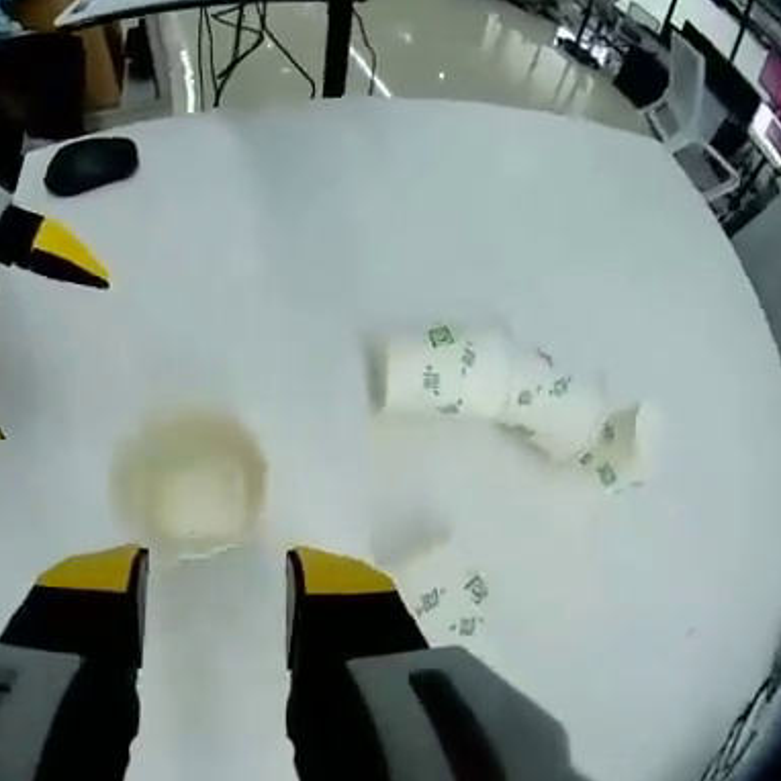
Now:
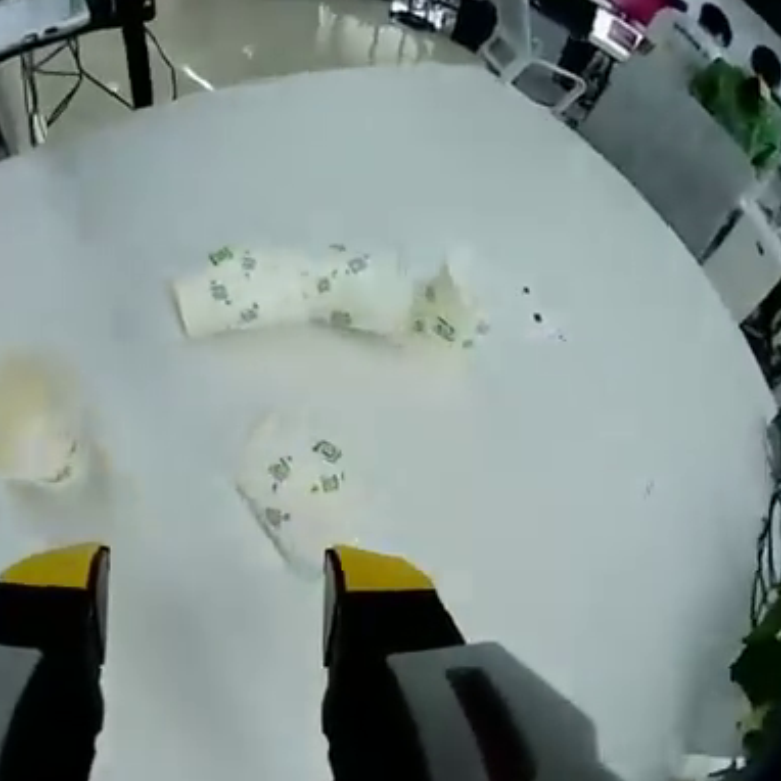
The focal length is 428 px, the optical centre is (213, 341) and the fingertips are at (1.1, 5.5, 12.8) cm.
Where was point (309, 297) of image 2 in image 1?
[508, 405]
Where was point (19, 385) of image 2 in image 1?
[202, 449]
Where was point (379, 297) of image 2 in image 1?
[566, 424]
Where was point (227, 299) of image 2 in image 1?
[437, 389]
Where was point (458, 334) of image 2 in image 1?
[617, 481]
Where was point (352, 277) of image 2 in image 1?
[553, 398]
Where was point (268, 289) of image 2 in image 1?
[476, 388]
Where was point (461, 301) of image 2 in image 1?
[634, 452]
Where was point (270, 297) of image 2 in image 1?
[475, 396]
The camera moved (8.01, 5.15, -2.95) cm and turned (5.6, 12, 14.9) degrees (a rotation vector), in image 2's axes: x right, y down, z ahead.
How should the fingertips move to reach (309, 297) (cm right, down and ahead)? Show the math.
In image 1: (508, 405)
Lens distortion: too large to triangulate
Depth by eye: about 28.4 cm
Right of the camera: about 6.5 cm
Down from the camera: about -3.0 cm
From the fingertips = (right, down, depth) - fingertips = (6.5, -3.0, 28.4) - (1.1, 5.5, 12.8) = (5.4, -8.5, 15.6) cm
Would the fingertips close on that exact spot? no
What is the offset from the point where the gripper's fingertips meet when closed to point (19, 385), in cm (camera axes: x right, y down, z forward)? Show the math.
In image 1: (202, 449)
Lens distortion: too large to triangulate
Depth by eye: about 20.6 cm
Right of the camera: about -10.1 cm
Down from the camera: about 2.3 cm
From the fingertips = (right, down, depth) - fingertips = (-10.1, 2.3, 20.6) - (1.1, 5.5, 12.8) = (-11.2, -3.2, 7.8) cm
Would the fingertips close on that exact spot? no
